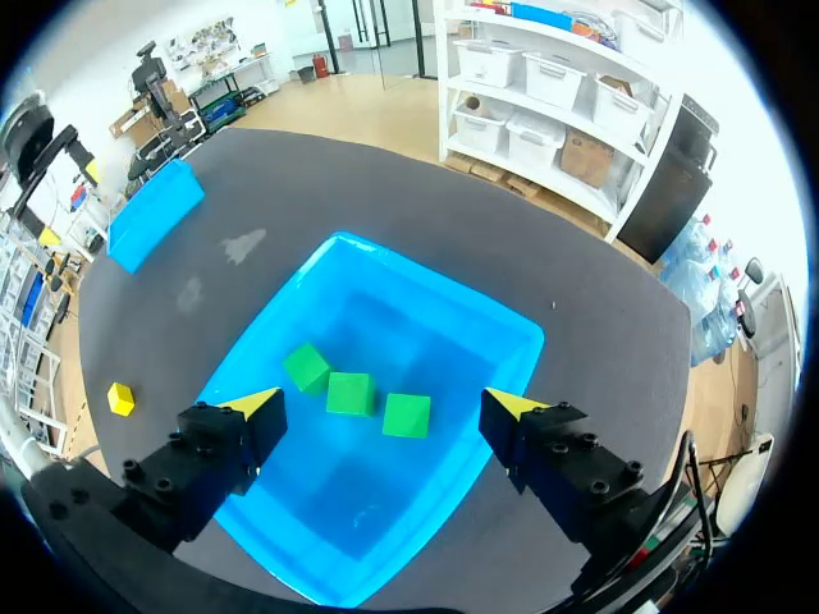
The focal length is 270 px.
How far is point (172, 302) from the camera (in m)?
0.289
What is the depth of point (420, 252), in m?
0.277
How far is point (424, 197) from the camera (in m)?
0.318
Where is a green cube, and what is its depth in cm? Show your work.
Location: (407, 409)
Edges: (385, 413), (429, 418)
Span in pixels = √((429 − 385)² + (418 − 413)²) = 44 px
True span ≈ 2.9 cm
Distance = focal length × true span / span in pixels = 270 × 2.9 / 44 = 17.8 cm
